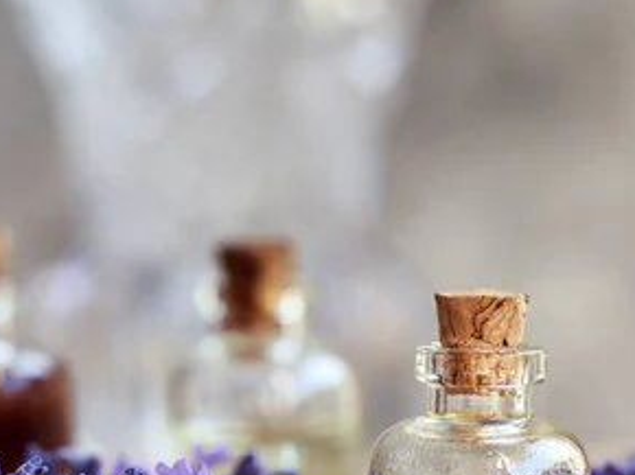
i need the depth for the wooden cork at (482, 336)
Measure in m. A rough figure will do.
0.38 m
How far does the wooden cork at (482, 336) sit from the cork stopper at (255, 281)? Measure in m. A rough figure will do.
0.10 m
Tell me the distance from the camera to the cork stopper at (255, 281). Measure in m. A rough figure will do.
0.48 m
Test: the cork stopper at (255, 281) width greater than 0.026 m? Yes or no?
No
